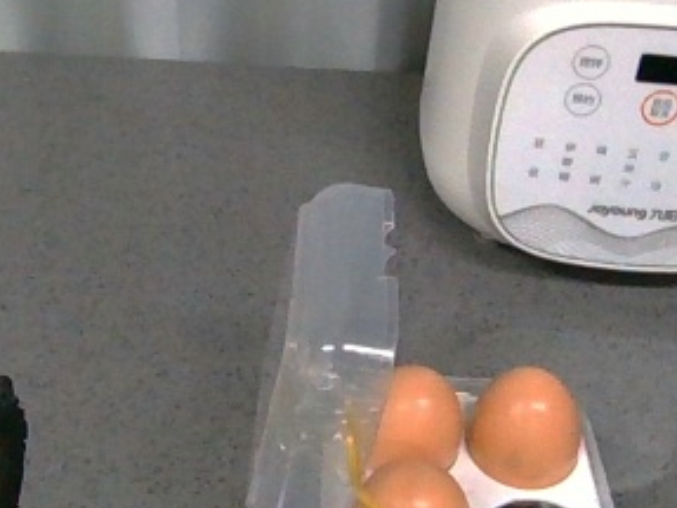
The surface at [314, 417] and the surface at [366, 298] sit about 35 millimeters from each other.
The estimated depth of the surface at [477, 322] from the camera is 472 millimeters.
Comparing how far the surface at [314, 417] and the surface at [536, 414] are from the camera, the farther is the surface at [536, 414].
